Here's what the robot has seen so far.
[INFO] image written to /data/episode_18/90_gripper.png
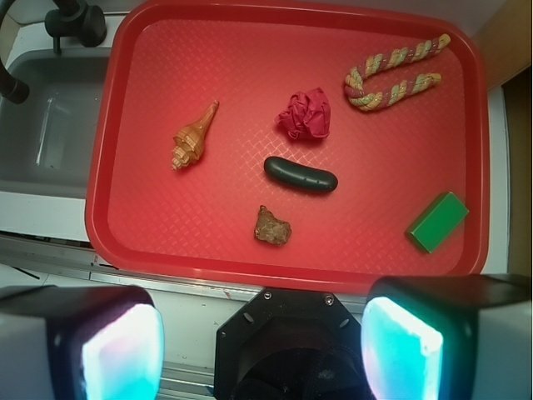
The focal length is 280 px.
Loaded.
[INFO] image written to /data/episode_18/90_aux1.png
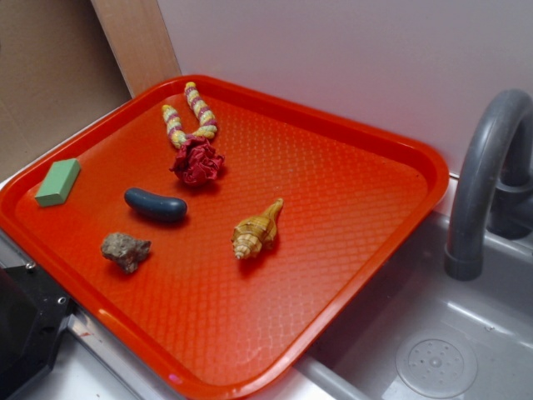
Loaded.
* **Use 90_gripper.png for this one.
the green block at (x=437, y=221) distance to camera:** 27 centimeters
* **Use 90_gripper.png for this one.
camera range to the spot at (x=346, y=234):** 29 centimeters
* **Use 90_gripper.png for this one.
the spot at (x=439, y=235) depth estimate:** 27 centimeters
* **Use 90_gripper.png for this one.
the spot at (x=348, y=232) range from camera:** 29 centimeters
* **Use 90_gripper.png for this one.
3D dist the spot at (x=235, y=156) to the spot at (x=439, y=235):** 23 centimeters
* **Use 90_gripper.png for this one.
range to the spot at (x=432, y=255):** 28 centimeters
